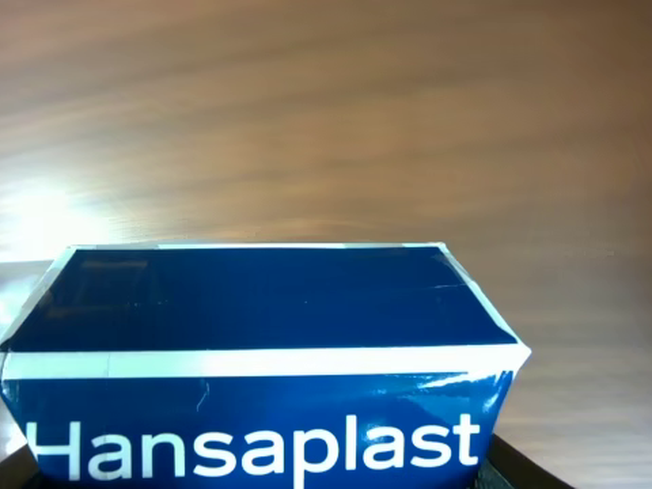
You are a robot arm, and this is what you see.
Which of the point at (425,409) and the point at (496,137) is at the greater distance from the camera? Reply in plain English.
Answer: Out of the point at (425,409) and the point at (496,137), the one further from the camera is the point at (496,137).
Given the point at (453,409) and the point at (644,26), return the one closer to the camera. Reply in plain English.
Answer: Of the point at (644,26) and the point at (453,409), the one nearer the lens is the point at (453,409).
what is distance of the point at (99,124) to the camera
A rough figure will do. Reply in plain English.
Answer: The point at (99,124) appears at a camera distance of 36 cm.
